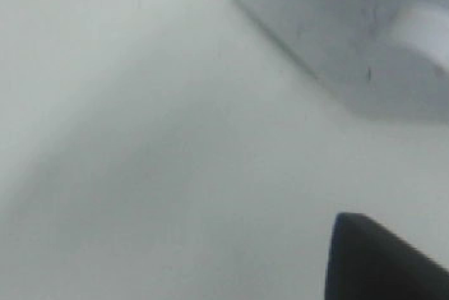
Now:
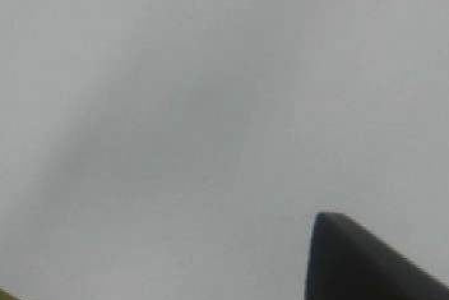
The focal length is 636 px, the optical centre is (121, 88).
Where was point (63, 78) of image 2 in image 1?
out of view
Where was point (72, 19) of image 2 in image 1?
out of view
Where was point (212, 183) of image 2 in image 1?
out of view
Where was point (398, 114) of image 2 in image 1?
out of view
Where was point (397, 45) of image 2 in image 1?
out of view
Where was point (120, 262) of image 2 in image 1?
out of view
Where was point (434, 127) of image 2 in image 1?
out of view
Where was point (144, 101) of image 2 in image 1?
out of view
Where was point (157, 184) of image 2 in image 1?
out of view
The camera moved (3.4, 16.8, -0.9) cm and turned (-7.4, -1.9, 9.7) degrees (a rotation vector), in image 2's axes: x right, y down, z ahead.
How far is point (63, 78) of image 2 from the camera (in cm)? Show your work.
Same point in image 1: out of view, so can't triangulate
Depth by eye ≈ 30.4 cm
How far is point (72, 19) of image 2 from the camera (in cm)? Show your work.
Same point in image 1: out of view, so can't triangulate
Depth by eye ≈ 30.4 cm
